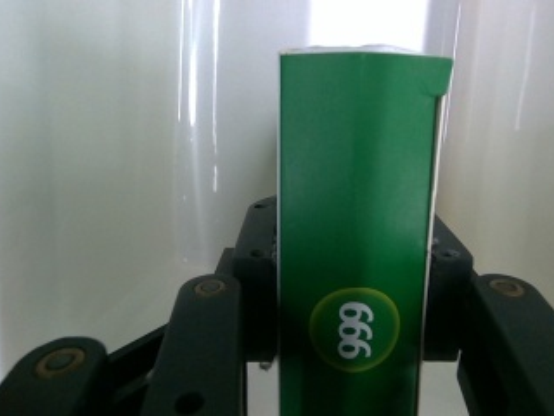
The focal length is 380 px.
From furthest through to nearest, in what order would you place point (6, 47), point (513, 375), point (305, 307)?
point (6, 47), point (305, 307), point (513, 375)

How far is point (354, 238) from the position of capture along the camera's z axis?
2.72 inches

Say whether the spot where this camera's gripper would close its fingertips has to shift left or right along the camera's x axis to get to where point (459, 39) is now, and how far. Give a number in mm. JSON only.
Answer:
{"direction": "right", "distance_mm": 78}

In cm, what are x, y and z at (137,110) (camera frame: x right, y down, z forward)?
(-7.3, -5.2, 20.4)

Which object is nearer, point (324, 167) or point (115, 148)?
point (324, 167)

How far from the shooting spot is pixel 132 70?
0.200 m

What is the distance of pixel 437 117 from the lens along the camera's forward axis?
0.066 m

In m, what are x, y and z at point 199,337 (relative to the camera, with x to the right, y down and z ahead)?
(-0.012, 0.021, 0.062)

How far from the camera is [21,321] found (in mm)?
113

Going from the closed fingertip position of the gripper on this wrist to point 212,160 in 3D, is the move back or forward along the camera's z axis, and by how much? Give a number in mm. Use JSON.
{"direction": "forward", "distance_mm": 100}

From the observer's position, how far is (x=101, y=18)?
0.178m

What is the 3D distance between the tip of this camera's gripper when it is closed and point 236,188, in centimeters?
11.2

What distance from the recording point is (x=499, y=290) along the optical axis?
2.80 inches

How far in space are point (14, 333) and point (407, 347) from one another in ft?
0.346

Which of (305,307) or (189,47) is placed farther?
(189,47)

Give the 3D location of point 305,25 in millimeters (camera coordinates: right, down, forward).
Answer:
(15, -96, 197)

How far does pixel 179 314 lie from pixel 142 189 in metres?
0.157

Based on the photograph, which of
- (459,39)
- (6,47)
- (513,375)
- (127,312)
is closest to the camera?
(513,375)

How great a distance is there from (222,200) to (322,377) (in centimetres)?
15.0

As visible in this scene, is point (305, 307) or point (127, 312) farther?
point (127, 312)

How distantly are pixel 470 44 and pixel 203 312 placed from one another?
194mm

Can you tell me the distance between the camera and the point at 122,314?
0.222 meters

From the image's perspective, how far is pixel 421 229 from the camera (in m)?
0.069

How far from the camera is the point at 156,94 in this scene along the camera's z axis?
20.5cm

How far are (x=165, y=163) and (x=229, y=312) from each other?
0.520 ft

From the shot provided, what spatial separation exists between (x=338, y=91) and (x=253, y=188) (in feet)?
0.496

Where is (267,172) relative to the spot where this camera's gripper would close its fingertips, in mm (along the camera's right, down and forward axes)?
(-22, -28, 100)
